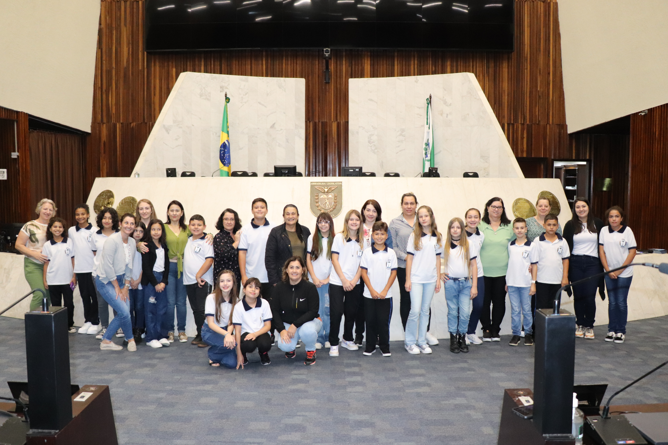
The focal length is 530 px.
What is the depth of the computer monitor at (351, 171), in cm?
781.6
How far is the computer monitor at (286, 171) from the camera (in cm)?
800.0
